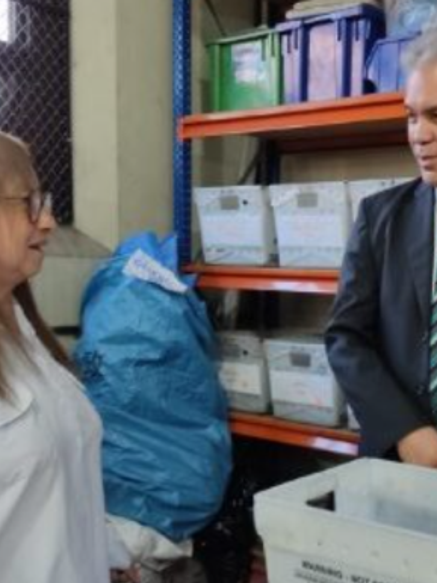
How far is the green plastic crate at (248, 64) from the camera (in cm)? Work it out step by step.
Edges: (246, 32), (246, 109)
Physical size ~ 28.0 cm
Size in the image = 109 - 32 = 77 px
Focal length ~ 800 px
Depth = focal length * physical size / size in the image = 800 * 28.0 / 77 = 290.9 cm
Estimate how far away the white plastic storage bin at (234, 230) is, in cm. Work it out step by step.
Edges: (197, 225), (273, 225)
Physical size ~ 26.8 cm
Size in the image = 273 - 197 = 76 px
Depth = focal length * physical size / size in the image = 800 * 26.8 / 76 = 282.1 cm
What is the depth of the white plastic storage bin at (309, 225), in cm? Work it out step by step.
Edges: (308, 182), (308, 267)
Physical size ~ 28.1 cm
Size in the image = 267 - 182 = 85 px
Depth = focal length * physical size / size in the image = 800 * 28.1 / 85 = 264.5 cm
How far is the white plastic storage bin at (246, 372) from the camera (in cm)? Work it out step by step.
Edges: (238, 330), (247, 412)
Physical size ~ 29.7 cm
Size in the image = sqrt((247 - 238)**2 + (412 - 330)**2) = 82 px
Depth = focal length * physical size / size in the image = 800 * 29.7 / 82 = 289.8 cm
